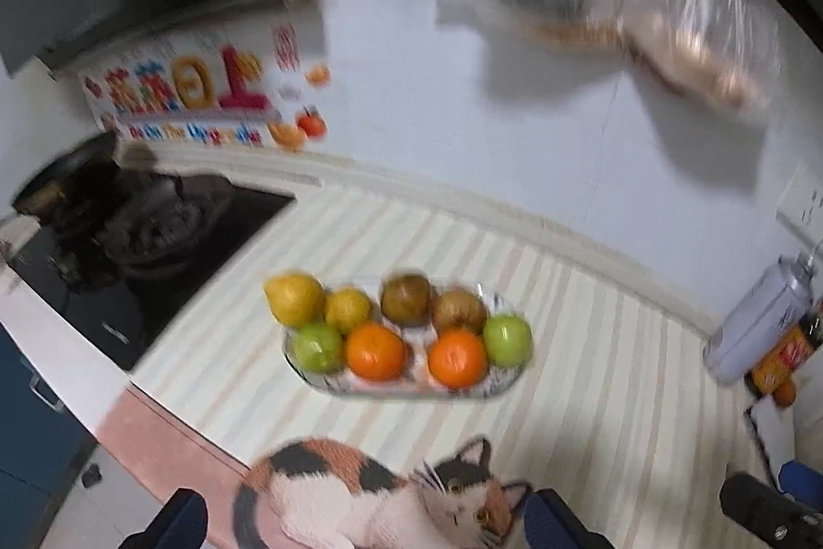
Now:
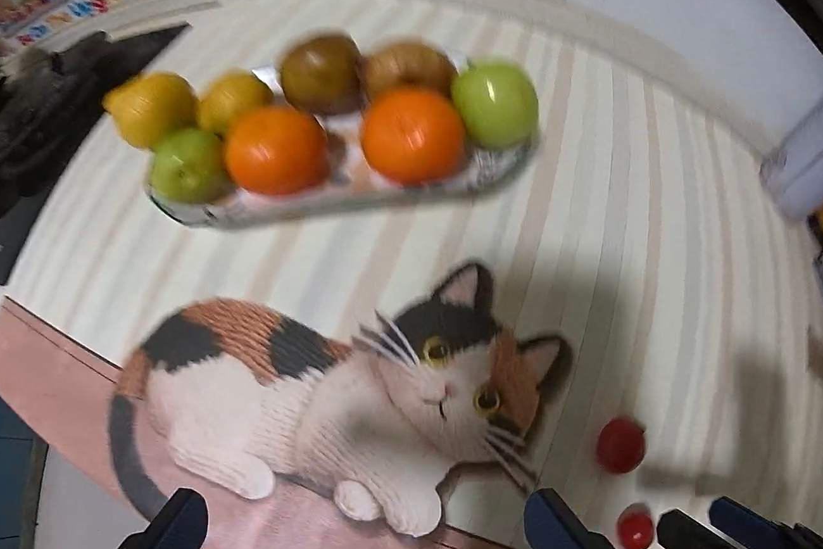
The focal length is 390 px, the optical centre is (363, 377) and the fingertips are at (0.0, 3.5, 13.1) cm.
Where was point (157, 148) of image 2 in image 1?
[299, 330]
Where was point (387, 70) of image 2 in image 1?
[447, 311]
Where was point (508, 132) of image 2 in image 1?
[511, 358]
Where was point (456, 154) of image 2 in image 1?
[480, 373]
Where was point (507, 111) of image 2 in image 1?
[513, 347]
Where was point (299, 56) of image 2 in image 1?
[395, 288]
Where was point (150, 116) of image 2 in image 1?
[298, 308]
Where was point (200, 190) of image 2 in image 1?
[326, 367]
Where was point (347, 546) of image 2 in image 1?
out of view
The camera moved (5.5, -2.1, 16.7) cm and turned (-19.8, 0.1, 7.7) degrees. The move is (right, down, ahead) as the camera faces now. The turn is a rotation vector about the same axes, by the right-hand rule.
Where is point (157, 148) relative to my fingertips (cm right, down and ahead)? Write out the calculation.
Same point in image 1: (299, 330)
Lens distortion: too large to triangulate
Depth by eye ≈ 19.8 cm
Right of the camera ≈ -13.6 cm
Down from the camera ≈ -15.2 cm
Offset = (right, down, depth) - fingertips = (-13.6, -15.2, 19.8) - (0.0, 3.5, 13.1) = (-13.6, -18.7, 6.7) cm
Would closing now pinch that exact spot? no
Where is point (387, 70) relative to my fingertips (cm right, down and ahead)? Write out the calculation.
Same point in image 1: (447, 311)
Lens distortion: too large to triangulate
Depth by eye ≈ 18.6 cm
Right of the camera ≈ 1.4 cm
Down from the camera ≈ -19.1 cm
Offset = (right, down, depth) - fingertips = (1.4, -19.1, 18.6) - (0.0, 3.5, 13.1) = (1.4, -22.6, 5.5) cm
Would closing now pinch that exact spot? no
